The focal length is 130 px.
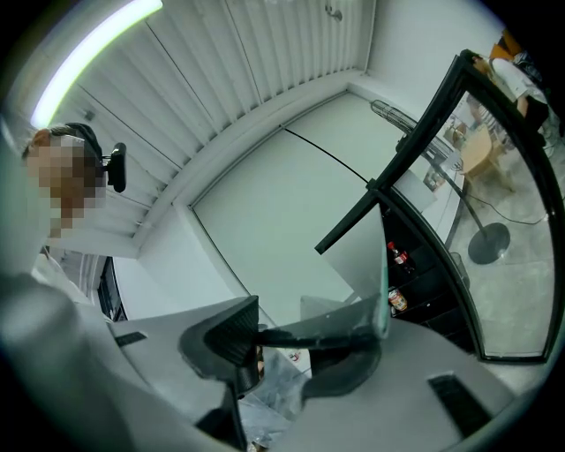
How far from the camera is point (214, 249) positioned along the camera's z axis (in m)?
1.33

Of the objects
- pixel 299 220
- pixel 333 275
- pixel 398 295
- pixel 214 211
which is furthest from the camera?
pixel 214 211

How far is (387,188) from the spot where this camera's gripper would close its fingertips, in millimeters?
369

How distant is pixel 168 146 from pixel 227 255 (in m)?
1.40

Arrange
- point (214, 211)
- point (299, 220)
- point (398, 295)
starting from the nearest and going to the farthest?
1. point (398, 295)
2. point (299, 220)
3. point (214, 211)

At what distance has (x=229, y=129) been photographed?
1.44 m

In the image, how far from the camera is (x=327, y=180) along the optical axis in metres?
1.34

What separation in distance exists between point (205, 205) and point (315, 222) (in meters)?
1.35

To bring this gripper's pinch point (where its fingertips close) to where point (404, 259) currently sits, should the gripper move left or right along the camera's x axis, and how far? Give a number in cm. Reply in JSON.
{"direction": "right", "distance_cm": 48.5}

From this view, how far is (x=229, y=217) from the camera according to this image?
4.696 ft

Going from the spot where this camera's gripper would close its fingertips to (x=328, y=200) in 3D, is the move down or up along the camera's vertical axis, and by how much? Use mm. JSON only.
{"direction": "up", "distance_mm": 310}

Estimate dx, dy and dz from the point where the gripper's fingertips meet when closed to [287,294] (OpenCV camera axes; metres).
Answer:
(0.048, 0.565, 1.026)

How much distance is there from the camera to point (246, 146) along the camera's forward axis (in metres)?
1.58

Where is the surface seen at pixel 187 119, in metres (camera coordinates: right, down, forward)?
(-1.025, -1.152, 1.017)

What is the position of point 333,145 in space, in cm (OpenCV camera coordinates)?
(62.5, -100.9, 144.5)

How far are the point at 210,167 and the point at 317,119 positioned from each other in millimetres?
1635

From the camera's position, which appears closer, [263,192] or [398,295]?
[398,295]

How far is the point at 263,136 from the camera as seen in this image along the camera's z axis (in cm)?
162.7

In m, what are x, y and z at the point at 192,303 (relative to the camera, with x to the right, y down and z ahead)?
(-0.873, 0.747, 1.043)

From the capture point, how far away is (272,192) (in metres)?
1.41

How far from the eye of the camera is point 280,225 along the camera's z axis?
130.3cm

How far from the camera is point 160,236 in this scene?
1.32 meters

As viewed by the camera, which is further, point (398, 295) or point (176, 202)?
point (176, 202)

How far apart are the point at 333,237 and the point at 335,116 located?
2088 millimetres

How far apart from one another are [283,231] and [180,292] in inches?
49.34

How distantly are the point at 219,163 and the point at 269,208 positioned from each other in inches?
35.99
